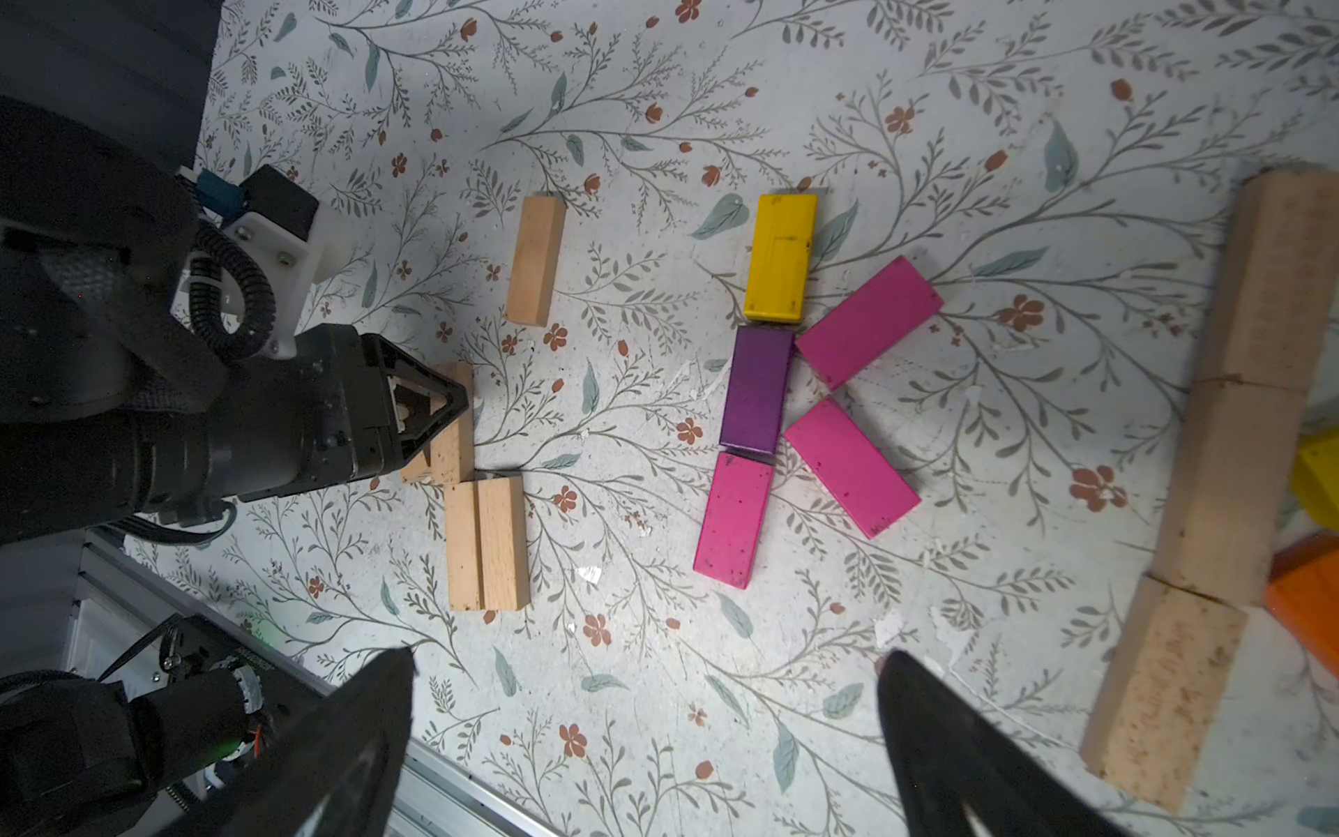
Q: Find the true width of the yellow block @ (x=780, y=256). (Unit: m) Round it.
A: 0.03 meters
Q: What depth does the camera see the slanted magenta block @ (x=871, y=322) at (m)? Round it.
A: 0.22 meters
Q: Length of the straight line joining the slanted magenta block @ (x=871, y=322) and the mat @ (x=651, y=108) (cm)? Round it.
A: 18 centimeters
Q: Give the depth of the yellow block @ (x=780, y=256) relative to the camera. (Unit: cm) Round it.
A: 24 centimeters
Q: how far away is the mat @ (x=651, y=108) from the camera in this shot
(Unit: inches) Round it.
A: 11 inches
